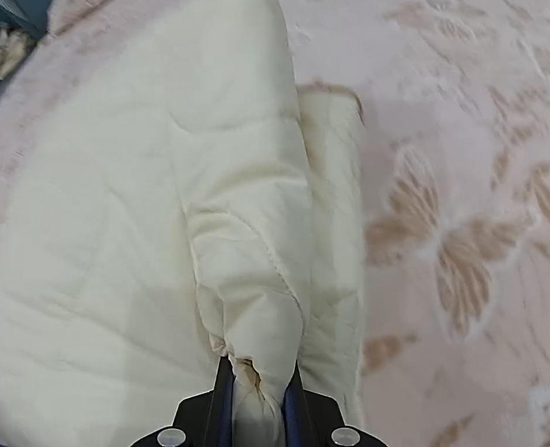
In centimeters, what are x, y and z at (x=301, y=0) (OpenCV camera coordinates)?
(4.4, -34.9, 48.3)

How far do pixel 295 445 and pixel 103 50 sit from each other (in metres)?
0.864

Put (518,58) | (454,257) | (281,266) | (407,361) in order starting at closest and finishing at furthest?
(281,266) → (407,361) → (454,257) → (518,58)

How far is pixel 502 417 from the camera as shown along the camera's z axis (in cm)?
14.2

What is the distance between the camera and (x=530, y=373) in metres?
0.148

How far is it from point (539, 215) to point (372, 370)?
0.499 feet

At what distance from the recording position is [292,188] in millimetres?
141

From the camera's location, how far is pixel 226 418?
3.21 inches

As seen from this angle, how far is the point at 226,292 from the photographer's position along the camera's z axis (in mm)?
119

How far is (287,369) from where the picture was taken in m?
0.100

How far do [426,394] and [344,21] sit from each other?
0.423 meters

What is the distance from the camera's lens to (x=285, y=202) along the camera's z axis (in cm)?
13.7

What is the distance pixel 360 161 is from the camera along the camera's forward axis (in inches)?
10.46

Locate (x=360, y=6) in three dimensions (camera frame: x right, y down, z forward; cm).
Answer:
(11.7, -30.2, 42.2)

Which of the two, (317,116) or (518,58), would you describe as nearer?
(317,116)

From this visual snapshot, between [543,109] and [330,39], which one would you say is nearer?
[543,109]

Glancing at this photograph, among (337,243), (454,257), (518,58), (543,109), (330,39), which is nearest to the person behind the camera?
(337,243)

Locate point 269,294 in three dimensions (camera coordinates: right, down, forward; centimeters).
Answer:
(-0.2, 2.3, 11.4)

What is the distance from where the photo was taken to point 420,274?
0.663 feet

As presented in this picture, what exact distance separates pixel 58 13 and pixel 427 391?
5.383ft

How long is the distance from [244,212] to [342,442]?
9.0 cm
